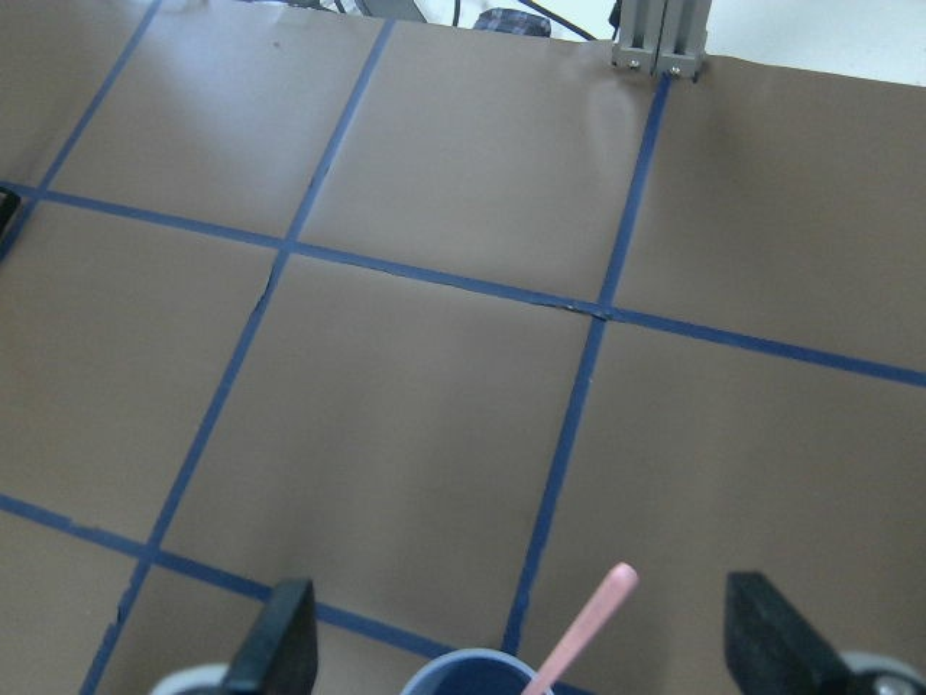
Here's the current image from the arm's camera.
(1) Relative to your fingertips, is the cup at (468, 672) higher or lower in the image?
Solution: lower
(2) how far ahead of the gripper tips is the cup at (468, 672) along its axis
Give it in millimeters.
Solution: 146 millimeters
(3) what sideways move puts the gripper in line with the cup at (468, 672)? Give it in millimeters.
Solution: 11 millimeters left
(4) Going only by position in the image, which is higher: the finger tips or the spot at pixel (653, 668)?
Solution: the finger tips
